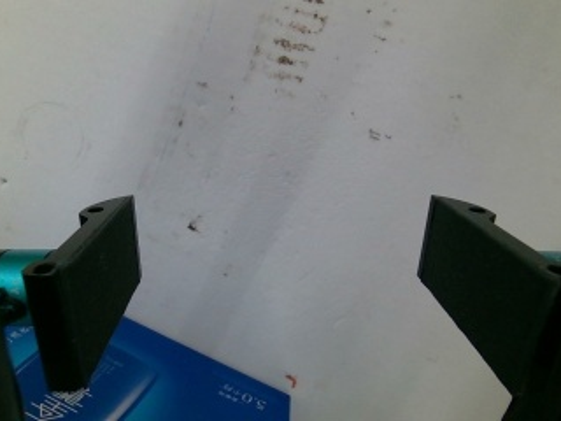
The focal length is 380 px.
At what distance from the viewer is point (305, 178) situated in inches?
10.75

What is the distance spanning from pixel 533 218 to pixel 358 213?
11.7cm

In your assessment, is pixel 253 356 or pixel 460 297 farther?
pixel 253 356

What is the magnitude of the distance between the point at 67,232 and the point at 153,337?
0.344ft

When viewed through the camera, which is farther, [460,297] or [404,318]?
[404,318]

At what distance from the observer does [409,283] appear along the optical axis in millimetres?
277

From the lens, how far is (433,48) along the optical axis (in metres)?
0.264

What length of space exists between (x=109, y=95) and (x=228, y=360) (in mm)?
218

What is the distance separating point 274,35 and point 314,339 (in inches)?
8.62

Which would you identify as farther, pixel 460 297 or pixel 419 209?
pixel 419 209

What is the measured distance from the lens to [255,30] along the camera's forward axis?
266 mm

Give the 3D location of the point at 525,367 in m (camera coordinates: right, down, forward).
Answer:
(0.045, 0.029, 0.075)

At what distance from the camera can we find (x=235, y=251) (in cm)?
27.9

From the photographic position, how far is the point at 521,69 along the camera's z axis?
0.264m

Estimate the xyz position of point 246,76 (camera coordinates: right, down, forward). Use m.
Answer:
(-0.025, -0.095, 0.268)

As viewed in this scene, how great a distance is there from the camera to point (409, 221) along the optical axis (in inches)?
10.78

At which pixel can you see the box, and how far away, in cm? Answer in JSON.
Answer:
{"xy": [165, 388], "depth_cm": 22.6}

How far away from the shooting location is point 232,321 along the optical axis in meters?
0.283
